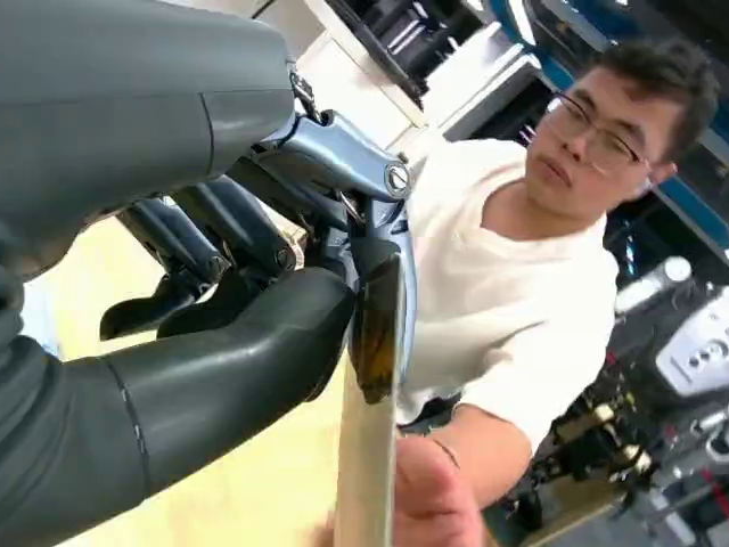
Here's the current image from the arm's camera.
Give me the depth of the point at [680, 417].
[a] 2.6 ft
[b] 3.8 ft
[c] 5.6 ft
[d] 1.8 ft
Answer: [c] 5.6 ft
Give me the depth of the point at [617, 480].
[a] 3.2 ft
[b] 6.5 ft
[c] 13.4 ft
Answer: [b] 6.5 ft
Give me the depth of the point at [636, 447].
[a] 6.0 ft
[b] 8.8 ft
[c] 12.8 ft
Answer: [a] 6.0 ft
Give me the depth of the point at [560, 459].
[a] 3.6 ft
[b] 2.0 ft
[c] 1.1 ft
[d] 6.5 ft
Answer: [d] 6.5 ft
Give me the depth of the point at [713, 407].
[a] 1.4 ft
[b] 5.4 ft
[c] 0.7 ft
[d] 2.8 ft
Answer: [b] 5.4 ft
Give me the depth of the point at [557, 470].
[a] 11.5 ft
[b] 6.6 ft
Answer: [b] 6.6 ft
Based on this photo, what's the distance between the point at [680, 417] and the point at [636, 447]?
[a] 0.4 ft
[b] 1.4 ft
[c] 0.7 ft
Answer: [c] 0.7 ft
